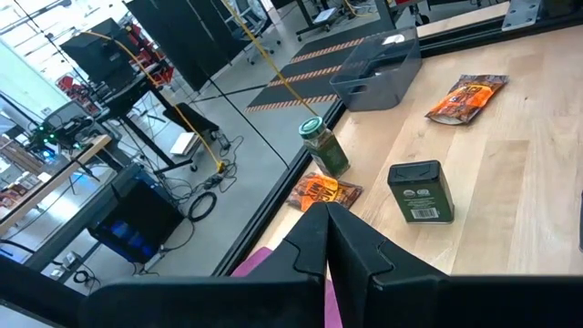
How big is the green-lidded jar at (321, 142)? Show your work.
True size ≈ 11.5 cm
Endpoints: (307, 120), (341, 175)
Apparent size = sqrt((341 - 307)^2 + (175 - 120)^2) = 65 px
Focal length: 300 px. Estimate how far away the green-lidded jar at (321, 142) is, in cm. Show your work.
Depth = focal length * true size / apparent size = 300 * 11.5 / 65 = 53.1 cm
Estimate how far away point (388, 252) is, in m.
0.07
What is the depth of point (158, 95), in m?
2.99
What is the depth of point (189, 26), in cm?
504.6
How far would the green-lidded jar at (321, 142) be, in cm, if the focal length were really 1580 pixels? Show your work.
Depth = focal length * true size / apparent size = 1580 * 11.5 / 65 = 279.5 cm
